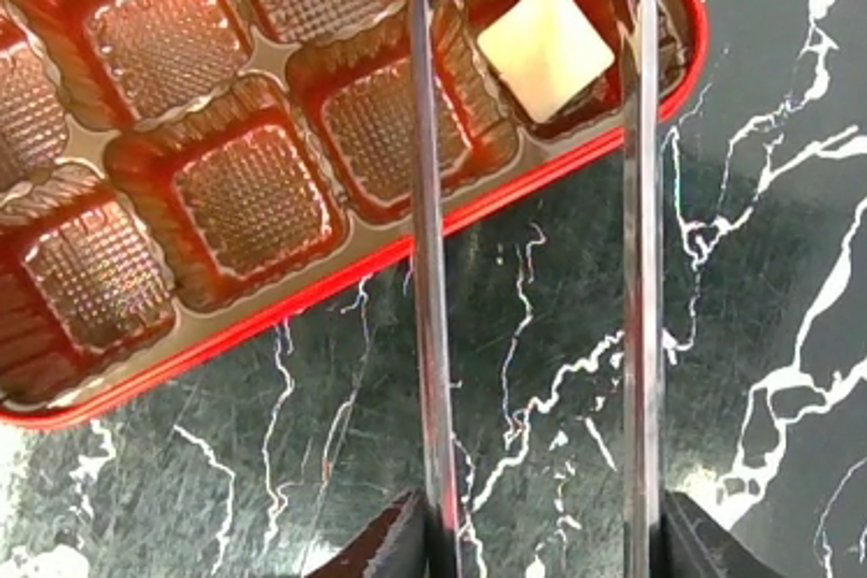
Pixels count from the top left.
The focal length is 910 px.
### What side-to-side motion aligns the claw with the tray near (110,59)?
11.0 cm left

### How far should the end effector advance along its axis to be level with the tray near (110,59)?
13.0 cm

